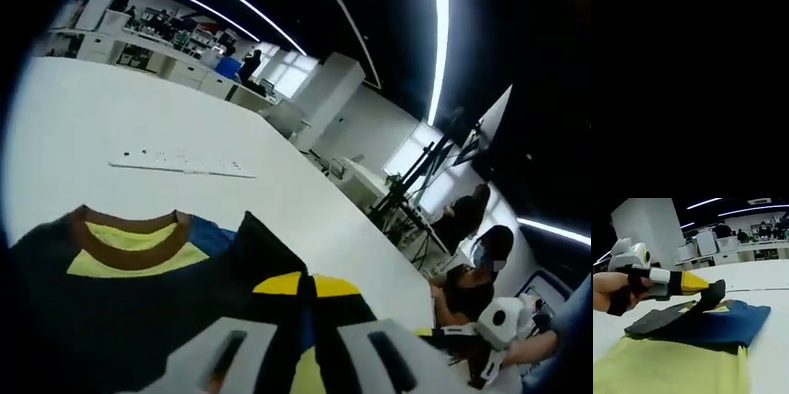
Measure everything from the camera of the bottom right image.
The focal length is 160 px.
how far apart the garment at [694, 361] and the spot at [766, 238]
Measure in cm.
About 545.5cm, straight-line.

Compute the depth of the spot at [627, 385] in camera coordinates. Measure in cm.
Roughly 20.8cm from the viewpoint.

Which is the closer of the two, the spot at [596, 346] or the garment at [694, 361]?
That's the garment at [694, 361].

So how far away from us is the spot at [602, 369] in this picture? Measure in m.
Close to 0.272m.

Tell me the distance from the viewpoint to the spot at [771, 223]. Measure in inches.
188.4in, roughly.

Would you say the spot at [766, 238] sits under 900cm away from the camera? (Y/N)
Y

